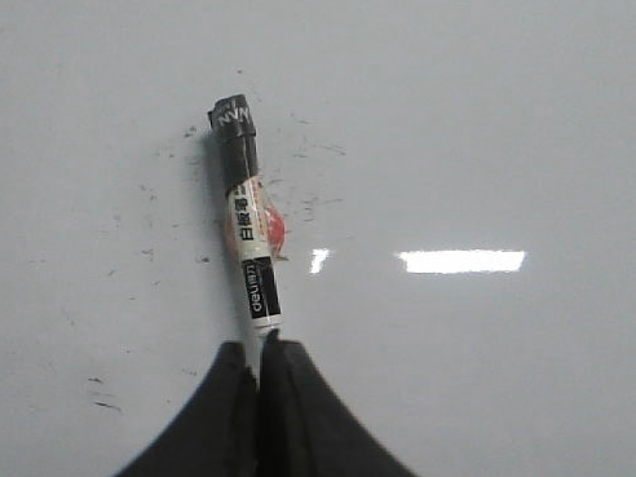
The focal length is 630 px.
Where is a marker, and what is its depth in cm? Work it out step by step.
Location: (256, 225)
Edge pixels: (221, 100), (280, 322)
Apparent size = √((280 − 221)² + (322 − 100)²) = 230 px
True size ≈ 11.0 cm
Distance from the camera = focal length × true size / apparent size = 630 × 11.0 / 230 = 30.1 cm
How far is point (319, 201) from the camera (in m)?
0.33
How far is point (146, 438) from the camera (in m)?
0.32
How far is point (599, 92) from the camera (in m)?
0.33
